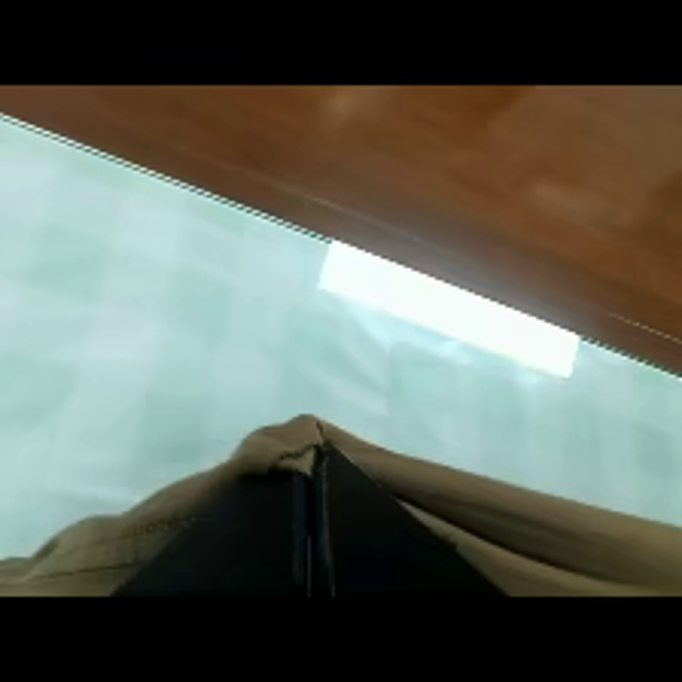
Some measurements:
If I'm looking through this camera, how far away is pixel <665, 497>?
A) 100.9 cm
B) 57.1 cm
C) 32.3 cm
B
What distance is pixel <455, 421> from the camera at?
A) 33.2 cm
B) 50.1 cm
B
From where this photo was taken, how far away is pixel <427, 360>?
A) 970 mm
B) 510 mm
B
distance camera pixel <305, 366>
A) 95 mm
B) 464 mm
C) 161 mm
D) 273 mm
B
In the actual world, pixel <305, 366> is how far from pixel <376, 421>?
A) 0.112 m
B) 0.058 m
B
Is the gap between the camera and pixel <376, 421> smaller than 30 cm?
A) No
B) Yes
A
